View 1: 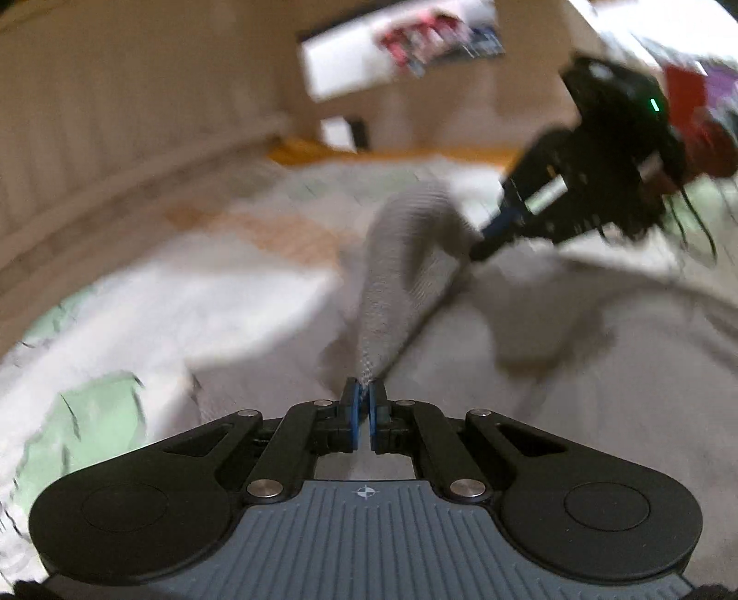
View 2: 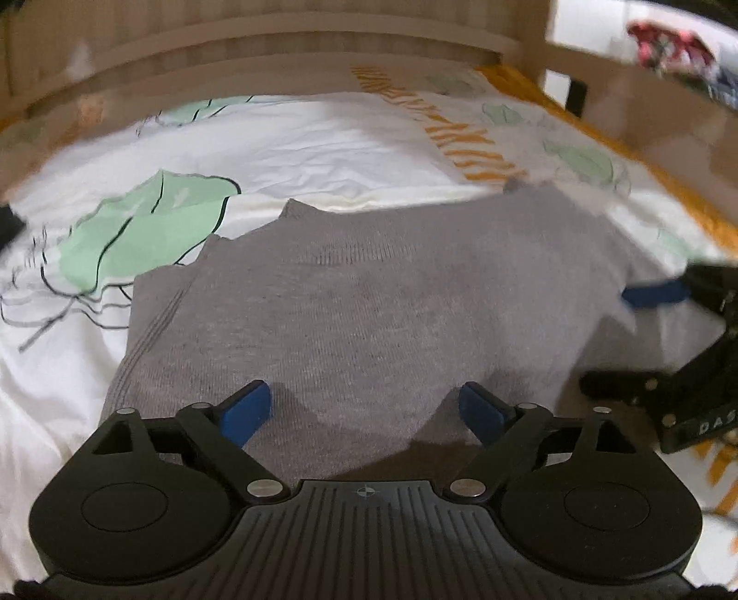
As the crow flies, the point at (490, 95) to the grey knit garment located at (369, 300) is 86 centimetres.
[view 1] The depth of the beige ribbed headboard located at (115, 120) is 72 centimetres.
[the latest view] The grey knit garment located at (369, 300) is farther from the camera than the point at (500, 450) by 10 centimetres.
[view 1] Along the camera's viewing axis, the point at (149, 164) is 83 centimetres out.
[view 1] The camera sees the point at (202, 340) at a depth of 34 centimetres.
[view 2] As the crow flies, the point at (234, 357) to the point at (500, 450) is 12 centimetres.
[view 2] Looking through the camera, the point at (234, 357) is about 15 centimetres away.
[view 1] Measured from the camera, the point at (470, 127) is 77 centimetres away.
